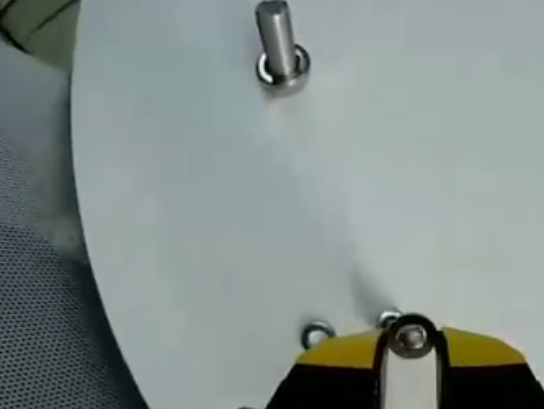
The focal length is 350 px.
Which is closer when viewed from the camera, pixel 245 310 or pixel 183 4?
pixel 245 310

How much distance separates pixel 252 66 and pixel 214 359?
196 millimetres

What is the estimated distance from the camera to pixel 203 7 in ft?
0.908

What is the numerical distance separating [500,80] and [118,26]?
0.355m

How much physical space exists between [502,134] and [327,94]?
0.123m

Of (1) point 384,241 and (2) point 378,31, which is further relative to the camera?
(2) point 378,31

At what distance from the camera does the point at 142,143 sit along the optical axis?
0.242 meters

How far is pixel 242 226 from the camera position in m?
0.208

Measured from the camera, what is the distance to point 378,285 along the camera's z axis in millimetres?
182

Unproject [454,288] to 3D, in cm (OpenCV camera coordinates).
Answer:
(10.0, 5.0, 17.1)

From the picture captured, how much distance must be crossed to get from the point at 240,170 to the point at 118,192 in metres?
0.096

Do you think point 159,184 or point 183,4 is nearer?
point 159,184

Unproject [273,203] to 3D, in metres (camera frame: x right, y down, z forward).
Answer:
(0.001, 0.000, 0.208)

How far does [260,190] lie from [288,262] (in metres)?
0.046

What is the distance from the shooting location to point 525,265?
16.4cm

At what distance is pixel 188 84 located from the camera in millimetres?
249

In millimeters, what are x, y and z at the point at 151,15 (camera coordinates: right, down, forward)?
(-133, -172, 289)

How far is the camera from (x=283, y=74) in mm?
212

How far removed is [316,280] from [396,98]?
12.8 cm

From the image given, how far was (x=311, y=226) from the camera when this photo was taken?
0.199 metres

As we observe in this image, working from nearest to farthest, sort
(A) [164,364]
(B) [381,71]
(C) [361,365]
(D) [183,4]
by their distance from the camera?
(C) [361,365] < (A) [164,364] < (B) [381,71] < (D) [183,4]

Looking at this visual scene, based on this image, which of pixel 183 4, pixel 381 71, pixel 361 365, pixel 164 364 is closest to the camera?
pixel 361 365

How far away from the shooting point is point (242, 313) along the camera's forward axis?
0.194 meters
